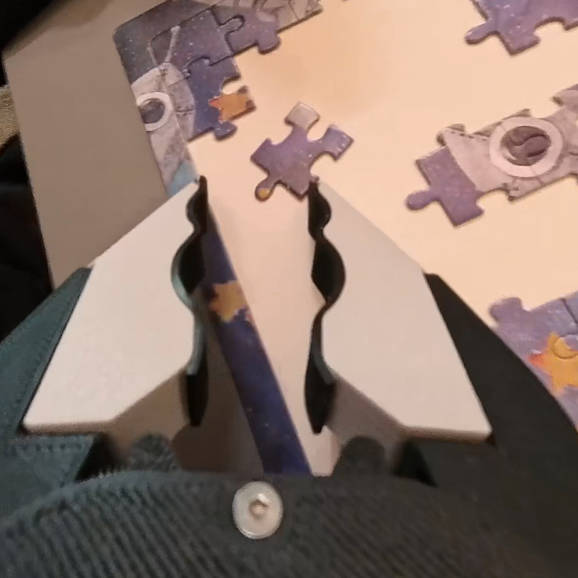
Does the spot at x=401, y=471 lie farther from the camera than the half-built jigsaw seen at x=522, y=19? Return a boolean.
False
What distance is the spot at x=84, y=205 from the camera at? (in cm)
17 cm
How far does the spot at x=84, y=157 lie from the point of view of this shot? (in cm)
17 cm
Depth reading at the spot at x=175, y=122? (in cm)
16 cm
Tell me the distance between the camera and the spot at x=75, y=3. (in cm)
18 cm
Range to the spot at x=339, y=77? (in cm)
16 cm
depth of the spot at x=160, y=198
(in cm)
16 cm
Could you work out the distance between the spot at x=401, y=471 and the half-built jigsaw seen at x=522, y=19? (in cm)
16 cm
